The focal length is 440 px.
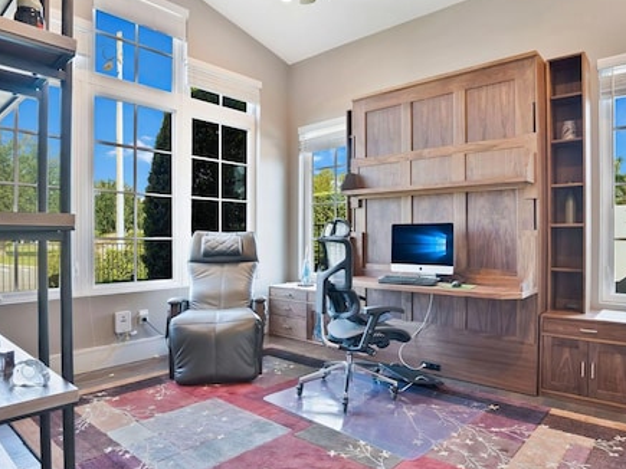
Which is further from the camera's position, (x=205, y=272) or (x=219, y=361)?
(x=205, y=272)

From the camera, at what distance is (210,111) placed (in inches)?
184

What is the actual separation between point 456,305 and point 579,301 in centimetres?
91

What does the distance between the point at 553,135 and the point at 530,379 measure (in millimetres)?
1850

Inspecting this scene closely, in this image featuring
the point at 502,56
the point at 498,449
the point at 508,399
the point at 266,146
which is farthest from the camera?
the point at 266,146

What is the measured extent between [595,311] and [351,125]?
2699mm

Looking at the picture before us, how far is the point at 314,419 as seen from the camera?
2.74 metres

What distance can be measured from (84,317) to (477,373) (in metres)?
3.28

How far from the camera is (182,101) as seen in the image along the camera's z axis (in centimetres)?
442

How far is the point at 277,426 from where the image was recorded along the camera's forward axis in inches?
104

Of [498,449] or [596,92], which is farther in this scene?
[596,92]

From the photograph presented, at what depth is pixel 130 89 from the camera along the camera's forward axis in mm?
4090

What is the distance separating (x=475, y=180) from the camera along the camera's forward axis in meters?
3.35

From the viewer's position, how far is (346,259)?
302 cm

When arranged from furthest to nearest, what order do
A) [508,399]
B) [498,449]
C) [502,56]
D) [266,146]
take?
[266,146] → [502,56] → [508,399] → [498,449]

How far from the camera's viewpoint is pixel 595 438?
2386 mm

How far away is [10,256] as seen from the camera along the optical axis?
11.5 ft

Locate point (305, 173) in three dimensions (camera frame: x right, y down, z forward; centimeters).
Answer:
(-7, -75, 538)

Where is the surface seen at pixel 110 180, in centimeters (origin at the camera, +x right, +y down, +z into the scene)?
(-179, -48, 404)

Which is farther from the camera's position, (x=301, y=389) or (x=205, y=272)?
(x=205, y=272)

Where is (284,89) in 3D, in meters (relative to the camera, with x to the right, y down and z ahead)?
(-0.34, -1.77, 5.42)

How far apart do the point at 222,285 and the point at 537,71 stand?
3122mm

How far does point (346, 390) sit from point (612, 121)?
2840 millimetres
